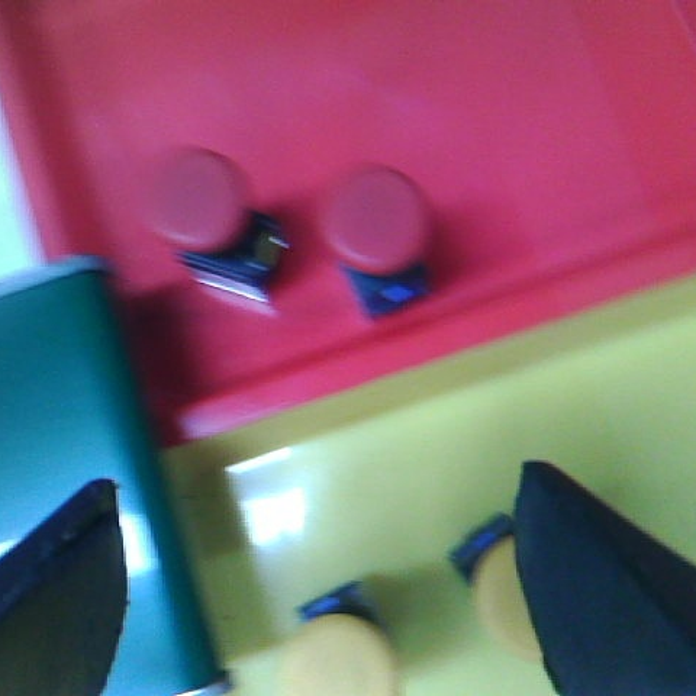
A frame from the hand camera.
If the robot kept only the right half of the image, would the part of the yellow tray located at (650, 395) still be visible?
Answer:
yes
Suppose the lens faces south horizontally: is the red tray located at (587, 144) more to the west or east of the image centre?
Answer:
west
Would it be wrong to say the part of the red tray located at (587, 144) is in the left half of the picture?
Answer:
yes
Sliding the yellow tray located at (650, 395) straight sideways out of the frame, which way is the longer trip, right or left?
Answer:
left
